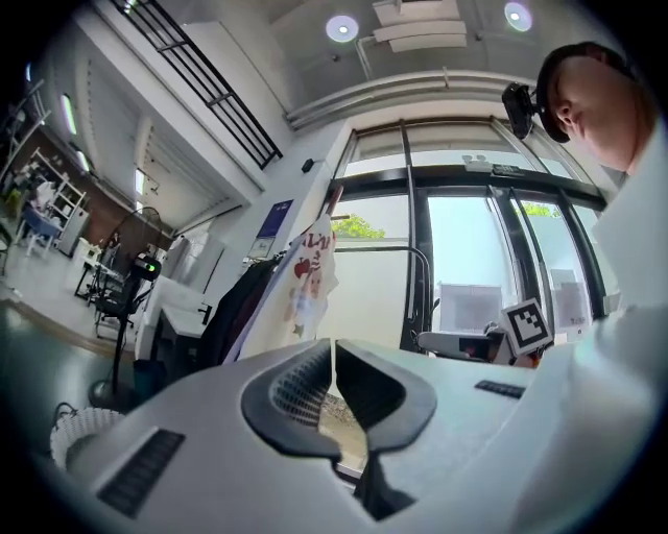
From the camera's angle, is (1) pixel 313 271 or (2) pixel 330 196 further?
(2) pixel 330 196

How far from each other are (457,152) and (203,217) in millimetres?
4764

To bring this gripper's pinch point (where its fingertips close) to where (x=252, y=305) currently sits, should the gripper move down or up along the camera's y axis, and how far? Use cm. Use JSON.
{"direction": "down", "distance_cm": 15.6}

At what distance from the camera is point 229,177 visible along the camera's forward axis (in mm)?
1661

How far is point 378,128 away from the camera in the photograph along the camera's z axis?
7.797 feet

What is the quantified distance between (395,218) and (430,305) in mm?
975

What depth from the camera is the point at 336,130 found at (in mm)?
2148

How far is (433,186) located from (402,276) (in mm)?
986

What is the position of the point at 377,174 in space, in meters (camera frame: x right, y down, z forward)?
(0.503, -0.937, 1.546)

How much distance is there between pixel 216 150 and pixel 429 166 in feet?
7.98

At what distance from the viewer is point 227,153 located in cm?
155.8

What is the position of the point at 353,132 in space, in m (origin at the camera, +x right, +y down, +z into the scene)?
(0.428, -2.439, 2.497)

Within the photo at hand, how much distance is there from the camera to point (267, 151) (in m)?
2.33

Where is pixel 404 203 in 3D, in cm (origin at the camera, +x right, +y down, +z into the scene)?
(71.0, -55.2, 139.2)

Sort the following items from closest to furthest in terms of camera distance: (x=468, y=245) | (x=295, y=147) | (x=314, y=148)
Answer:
1. (x=468, y=245)
2. (x=314, y=148)
3. (x=295, y=147)

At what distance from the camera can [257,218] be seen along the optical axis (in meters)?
1.69

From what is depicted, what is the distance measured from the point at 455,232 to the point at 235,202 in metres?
2.91

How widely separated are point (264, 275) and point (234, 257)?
1.03m

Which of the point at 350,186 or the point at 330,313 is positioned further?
the point at 350,186

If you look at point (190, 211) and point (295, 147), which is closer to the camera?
point (295, 147)

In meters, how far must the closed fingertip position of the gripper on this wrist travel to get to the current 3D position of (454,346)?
0.18

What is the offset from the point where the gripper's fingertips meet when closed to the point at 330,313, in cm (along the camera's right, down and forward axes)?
(-1.2, 35.5, 108.0)

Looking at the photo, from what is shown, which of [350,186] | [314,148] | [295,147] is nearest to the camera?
[350,186]

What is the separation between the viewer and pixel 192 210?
2.90 metres

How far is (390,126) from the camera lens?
227.0cm

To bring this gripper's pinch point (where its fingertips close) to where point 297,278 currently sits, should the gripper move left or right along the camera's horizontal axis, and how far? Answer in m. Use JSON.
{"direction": "left", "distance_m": 0.095}

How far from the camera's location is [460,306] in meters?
0.82
